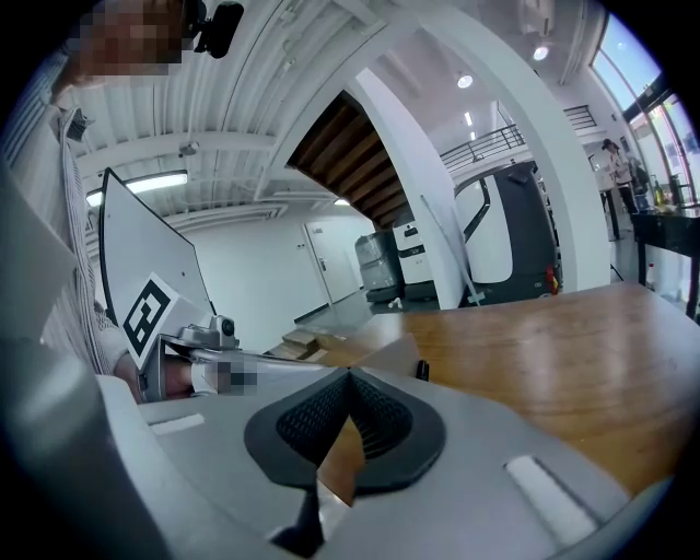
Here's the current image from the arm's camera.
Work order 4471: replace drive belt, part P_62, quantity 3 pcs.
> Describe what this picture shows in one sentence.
A wide-angle view from a gripper over a wooden table in a bright white room, with a person close by on the left, parked vehicles and a wooden staircase behind, and people near windows on the right.
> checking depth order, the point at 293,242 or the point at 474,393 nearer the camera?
point at 474,393
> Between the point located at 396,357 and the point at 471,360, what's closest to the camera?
point located at 396,357
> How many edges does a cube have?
A cube has twelve edges.
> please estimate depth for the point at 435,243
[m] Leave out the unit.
1.0
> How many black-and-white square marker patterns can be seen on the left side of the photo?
There is one black-and-white square marker pattern.
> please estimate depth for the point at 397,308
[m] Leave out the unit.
1.7
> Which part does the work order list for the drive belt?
The work order lists part P_62.
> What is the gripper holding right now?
Nothing that can be seen.
